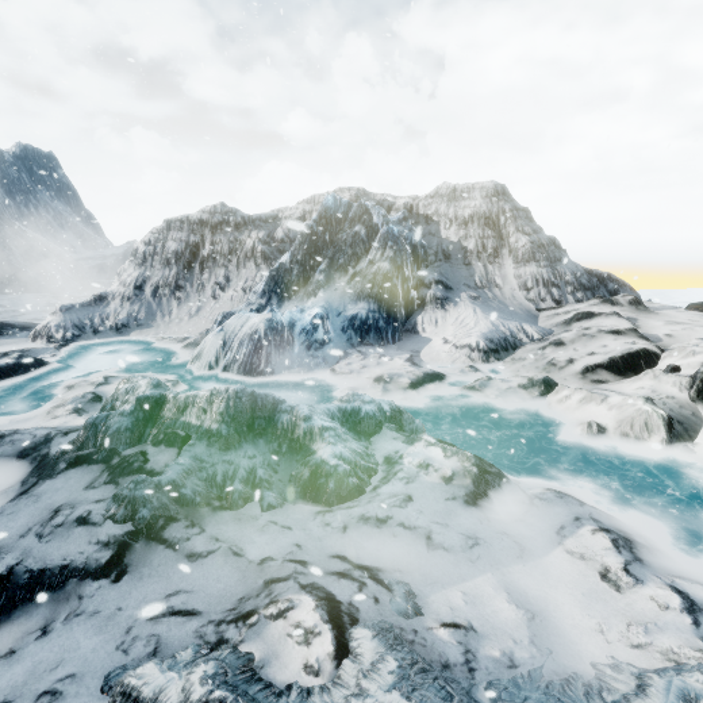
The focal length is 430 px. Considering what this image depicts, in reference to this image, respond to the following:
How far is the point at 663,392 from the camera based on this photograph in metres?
7.81

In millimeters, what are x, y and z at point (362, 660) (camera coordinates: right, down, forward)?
(81, 2230, 3324)

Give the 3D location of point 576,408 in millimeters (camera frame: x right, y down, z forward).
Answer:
(4170, 1034, 8166)

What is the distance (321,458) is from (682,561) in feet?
13.5

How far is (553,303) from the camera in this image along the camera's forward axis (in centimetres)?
1508

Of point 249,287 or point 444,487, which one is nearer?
point 444,487

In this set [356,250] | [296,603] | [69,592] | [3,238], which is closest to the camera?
[296,603]

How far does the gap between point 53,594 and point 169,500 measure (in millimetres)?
1272

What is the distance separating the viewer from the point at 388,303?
14.2m

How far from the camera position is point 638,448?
7.06m

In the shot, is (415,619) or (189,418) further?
(189,418)

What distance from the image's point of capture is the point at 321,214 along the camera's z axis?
56.8 ft

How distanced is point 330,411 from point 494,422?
3436 mm

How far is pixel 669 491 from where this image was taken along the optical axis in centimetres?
626

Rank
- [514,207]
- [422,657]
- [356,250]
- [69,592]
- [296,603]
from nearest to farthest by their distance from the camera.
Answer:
1. [422,657]
2. [296,603]
3. [69,592]
4. [356,250]
5. [514,207]

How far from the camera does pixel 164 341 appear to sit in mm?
15120

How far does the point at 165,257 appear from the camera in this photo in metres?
18.6

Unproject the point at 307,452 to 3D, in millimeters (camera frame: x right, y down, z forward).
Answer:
(-616, 1380, 6146)

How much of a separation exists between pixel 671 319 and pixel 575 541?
10.2 meters

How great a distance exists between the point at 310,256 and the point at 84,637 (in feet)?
45.6

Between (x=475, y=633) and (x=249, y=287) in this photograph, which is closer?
(x=475, y=633)

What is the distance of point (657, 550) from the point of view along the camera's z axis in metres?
4.83

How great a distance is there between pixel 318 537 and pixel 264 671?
1689mm
